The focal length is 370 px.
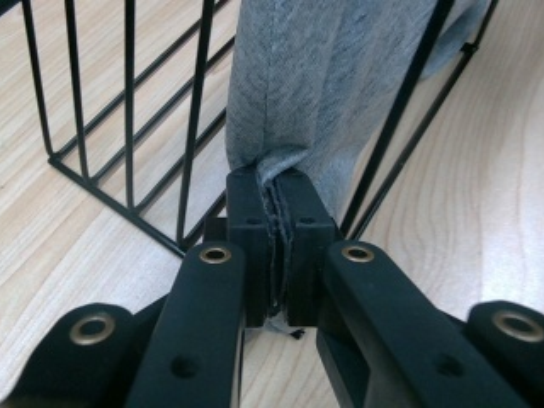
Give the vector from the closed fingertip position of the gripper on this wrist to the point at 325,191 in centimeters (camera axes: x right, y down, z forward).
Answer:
(2.1, -0.7, 3.5)

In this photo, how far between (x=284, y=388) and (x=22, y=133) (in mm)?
204

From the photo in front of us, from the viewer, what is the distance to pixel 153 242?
6.86 inches

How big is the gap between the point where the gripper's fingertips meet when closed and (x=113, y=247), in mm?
100

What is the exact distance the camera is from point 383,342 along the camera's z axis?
0.186 ft

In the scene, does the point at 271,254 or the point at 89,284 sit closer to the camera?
the point at 271,254

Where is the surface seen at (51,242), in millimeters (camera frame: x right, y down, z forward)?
(-111, 19, 176)

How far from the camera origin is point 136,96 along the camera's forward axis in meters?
0.22

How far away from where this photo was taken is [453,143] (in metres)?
0.20

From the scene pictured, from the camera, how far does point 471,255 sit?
16.8cm

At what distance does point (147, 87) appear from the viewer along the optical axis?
22.2 centimetres

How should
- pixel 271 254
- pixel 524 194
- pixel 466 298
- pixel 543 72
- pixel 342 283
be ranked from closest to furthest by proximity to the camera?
pixel 342 283, pixel 271 254, pixel 466 298, pixel 524 194, pixel 543 72

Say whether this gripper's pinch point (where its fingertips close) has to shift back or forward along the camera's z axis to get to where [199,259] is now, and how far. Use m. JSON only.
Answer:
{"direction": "back", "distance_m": 0.038}

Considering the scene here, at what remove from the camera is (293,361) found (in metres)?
0.15

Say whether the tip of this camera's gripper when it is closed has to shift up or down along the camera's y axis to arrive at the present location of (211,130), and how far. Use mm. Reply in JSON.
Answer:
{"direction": "up", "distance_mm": 43}

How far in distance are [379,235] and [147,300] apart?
0.11 m

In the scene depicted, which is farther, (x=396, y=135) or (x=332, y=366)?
(x=396, y=135)

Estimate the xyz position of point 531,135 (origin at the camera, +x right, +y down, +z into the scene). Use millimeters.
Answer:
(130, -35, 197)

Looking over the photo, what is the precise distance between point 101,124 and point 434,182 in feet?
0.60

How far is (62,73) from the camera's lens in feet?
0.76

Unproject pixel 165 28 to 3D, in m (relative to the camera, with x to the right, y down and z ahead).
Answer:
(-0.073, -0.121, 0.247)

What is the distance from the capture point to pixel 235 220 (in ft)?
0.29

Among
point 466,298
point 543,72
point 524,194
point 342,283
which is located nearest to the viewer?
point 342,283

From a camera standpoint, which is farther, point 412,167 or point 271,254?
point 412,167

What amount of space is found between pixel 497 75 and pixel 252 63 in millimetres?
179

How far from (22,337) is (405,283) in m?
0.17

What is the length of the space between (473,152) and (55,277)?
214 millimetres
